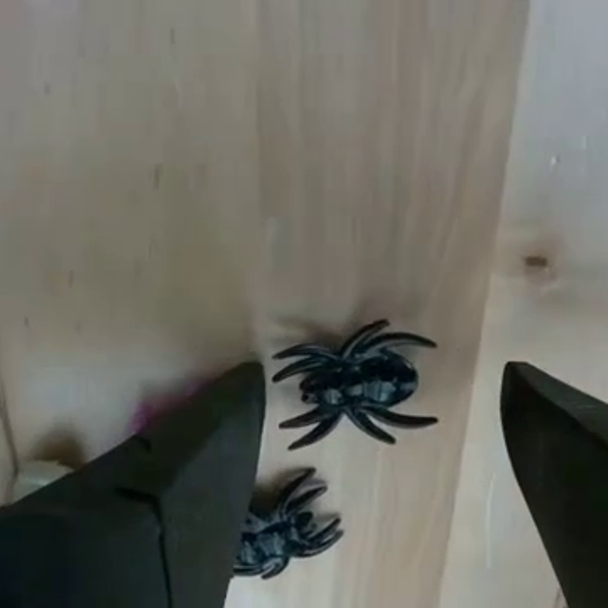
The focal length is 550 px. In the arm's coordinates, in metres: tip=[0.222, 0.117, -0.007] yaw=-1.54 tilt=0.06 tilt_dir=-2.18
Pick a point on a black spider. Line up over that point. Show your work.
Black spider: pixel (353, 387)
Where the gripper would land: (395, 389)
Offset right in the picture ≈ -0.008 m
Offset up in the picture ≈ 0.001 m
Picture right, in the arm's axes = (cos(yaw), sin(yaw)) = (cos(-1.54), sin(-1.54)) = (0.031, -1.000)
Picture up, in the arm's axes = (-sin(yaw), cos(yaw)) = (1.000, 0.031)
Move = offset right × picture right + offset up × picture up = -0.008 × (0.031, -1.000) + 0.001 × (1.000, 0.031) = (0.001, 0.008) m
Goal = tip + move = (0.222, 0.117) + (0.001, 0.008) = (0.223, 0.125) m
Length of the move = √(0.001² + 0.008²) = 0.008 m
Already lined up (within 0.02 m)? 0.008 < 0.02, so yes
